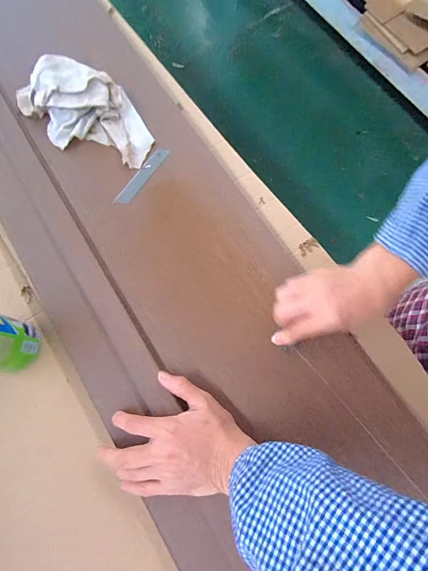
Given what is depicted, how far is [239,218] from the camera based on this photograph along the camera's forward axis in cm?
39.7

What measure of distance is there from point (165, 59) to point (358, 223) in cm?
136.4

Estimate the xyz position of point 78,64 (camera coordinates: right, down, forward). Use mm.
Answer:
(-182, -298, 409)

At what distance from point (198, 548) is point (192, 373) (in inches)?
6.73

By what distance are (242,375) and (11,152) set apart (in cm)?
43.1

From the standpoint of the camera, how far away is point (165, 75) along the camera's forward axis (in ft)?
1.616

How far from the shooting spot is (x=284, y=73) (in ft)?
5.527

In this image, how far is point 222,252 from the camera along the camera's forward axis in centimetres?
38.8

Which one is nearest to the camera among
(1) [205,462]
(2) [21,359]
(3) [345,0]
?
(1) [205,462]

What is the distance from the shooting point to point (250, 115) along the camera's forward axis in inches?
71.78

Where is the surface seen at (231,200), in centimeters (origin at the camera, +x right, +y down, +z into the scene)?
(2.3, -11.3, 40.4)

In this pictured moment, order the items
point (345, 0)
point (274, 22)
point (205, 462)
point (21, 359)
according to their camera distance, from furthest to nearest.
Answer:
point (274, 22) → point (345, 0) → point (21, 359) → point (205, 462)

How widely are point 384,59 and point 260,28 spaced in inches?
28.33

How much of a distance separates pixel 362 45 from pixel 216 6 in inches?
31.96

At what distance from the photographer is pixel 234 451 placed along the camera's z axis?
289 millimetres

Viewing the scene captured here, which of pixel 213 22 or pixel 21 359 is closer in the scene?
pixel 21 359

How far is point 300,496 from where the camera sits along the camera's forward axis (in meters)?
0.218

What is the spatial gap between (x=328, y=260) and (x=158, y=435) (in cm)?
29.5

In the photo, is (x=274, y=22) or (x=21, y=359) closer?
(x=21, y=359)

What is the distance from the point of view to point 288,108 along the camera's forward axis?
1.757 m

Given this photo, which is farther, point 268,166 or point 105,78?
point 268,166

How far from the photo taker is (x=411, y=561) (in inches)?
6.61

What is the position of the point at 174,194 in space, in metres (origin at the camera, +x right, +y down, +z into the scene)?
(-0.053, -0.122, 0.408)
